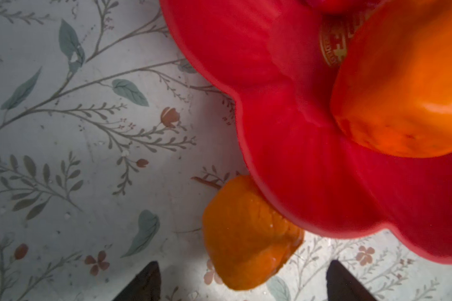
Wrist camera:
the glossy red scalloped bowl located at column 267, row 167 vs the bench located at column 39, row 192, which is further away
The bench

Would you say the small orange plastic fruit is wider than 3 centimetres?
Yes

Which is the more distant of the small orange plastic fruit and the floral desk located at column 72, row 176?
The floral desk

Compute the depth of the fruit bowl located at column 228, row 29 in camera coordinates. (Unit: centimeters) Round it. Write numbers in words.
Eleven centimetres

